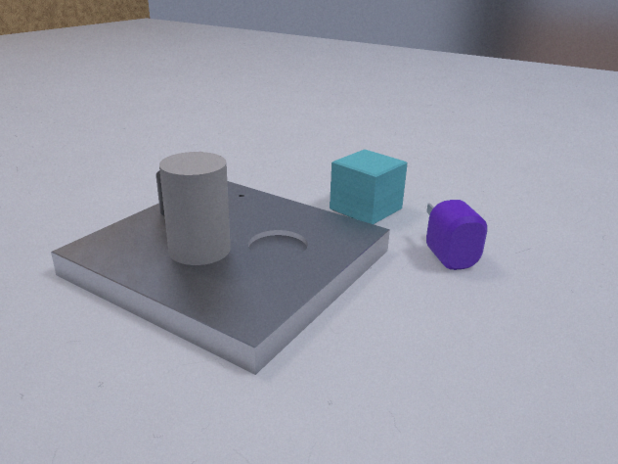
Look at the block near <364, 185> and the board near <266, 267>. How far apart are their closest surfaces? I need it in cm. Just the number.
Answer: 2.4
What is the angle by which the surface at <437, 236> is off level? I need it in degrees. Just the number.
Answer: 90
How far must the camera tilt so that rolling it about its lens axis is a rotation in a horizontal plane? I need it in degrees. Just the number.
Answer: 62
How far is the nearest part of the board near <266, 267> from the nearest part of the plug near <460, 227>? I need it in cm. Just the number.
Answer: 2.3
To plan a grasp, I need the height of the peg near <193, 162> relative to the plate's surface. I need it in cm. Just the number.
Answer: 5.3
